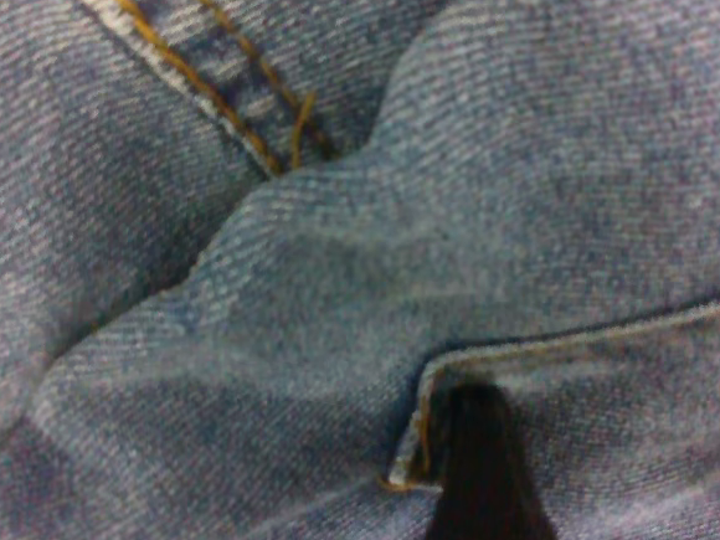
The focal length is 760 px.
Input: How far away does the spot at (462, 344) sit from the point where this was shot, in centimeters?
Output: ~11.0 centimetres
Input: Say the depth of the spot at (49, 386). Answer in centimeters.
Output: ~11.2 centimetres
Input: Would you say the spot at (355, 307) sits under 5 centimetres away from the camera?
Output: no
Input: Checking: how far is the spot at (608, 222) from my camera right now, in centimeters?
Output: ~10.4 centimetres
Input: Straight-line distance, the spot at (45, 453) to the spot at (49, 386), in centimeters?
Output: ~1.0 centimetres
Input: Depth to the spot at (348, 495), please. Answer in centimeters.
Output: ~11.8 centimetres
